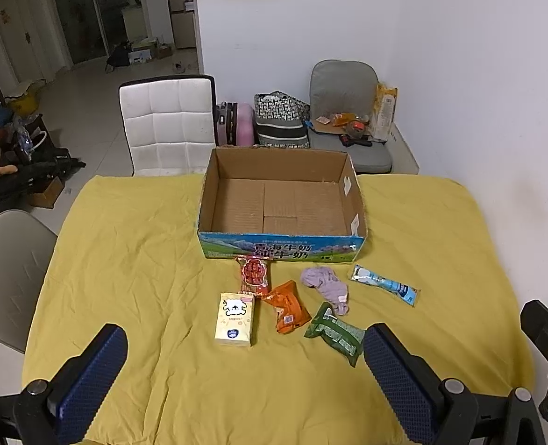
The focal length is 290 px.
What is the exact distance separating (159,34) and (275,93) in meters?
3.35

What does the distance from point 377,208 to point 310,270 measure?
0.30 metres

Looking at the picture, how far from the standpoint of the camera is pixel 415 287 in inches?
23.46

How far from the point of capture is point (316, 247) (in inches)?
23.08

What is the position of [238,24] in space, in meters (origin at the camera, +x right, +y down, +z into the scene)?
(-0.154, -1.019, 1.204)

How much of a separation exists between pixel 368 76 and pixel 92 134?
2.36 metres

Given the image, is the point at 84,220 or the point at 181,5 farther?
the point at 181,5

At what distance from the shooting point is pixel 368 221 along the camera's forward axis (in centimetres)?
71.4

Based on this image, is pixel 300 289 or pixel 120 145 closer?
pixel 300 289

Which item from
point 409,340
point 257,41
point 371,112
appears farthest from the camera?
point 371,112

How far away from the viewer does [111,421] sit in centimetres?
37.2

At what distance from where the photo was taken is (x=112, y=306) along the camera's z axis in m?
0.53

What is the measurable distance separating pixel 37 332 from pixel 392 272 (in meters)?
0.84

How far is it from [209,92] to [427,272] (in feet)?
3.15

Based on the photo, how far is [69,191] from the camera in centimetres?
175.0

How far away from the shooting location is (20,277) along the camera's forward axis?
58.3 centimetres

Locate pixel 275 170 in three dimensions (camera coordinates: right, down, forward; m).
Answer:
(0.006, -0.138, 0.750)

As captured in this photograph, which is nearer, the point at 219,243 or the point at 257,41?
the point at 219,243

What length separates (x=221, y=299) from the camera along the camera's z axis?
0.54 meters

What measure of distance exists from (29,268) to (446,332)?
1.13m

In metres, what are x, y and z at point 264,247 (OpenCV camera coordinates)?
(-0.019, 0.052, 0.587)

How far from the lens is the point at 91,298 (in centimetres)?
52.7

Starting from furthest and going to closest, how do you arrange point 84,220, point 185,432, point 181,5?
point 181,5
point 84,220
point 185,432
